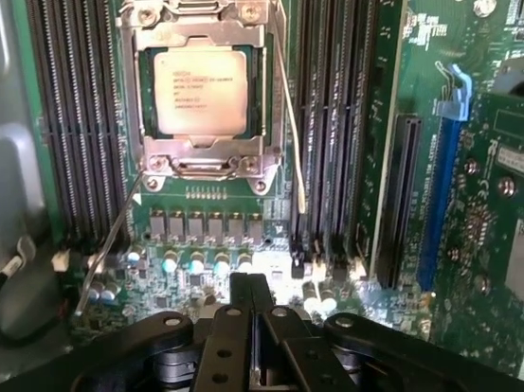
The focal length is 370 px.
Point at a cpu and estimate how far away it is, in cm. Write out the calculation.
Location: (200, 89)
Endpoints: (154, 93), (247, 93)
Apparent size = 247 - 154 = 93 px
Real size: about 4.4 cm
Distance = focal length * real size / apparent size = 370 * 4.4 / 93 = 17.5 cm
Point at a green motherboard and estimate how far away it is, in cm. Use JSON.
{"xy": [448, 51], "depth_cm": 16.5}
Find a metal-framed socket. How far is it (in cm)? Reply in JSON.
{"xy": [202, 15], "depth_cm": 16.5}
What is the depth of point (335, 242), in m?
0.193
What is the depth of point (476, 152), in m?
0.152
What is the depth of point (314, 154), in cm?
18.3
